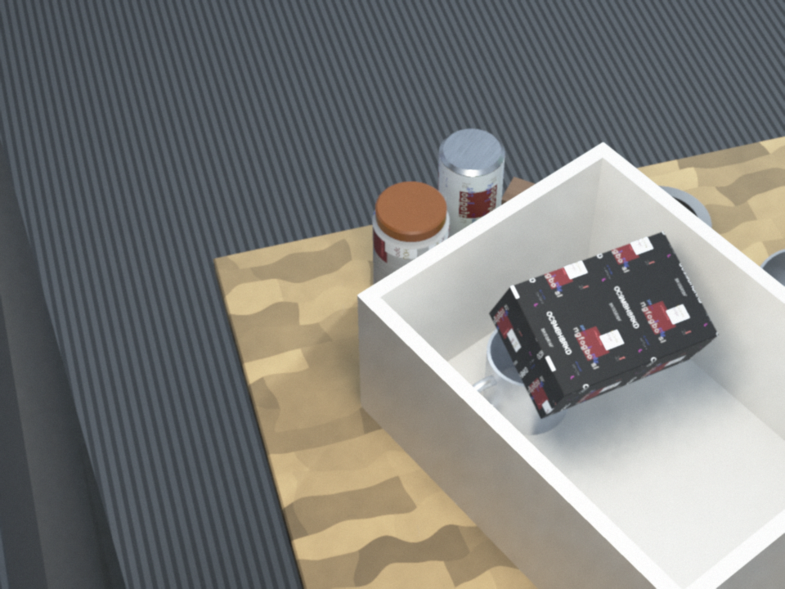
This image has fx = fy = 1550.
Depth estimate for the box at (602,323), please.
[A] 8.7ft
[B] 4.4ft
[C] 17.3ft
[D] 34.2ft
[B] 4.4ft
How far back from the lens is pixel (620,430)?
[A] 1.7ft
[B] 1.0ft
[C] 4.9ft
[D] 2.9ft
[C] 4.9ft
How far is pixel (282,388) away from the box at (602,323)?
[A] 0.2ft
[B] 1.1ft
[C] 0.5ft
[B] 1.1ft
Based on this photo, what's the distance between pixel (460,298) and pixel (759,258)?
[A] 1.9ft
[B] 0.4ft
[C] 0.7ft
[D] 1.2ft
[D] 1.2ft
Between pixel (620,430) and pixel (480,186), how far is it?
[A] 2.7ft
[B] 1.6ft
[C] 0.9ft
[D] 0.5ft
[C] 0.9ft
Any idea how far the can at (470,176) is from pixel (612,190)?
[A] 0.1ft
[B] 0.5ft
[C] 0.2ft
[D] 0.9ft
[B] 0.5ft
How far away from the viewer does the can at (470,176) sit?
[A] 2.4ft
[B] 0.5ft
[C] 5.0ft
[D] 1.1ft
[C] 5.0ft
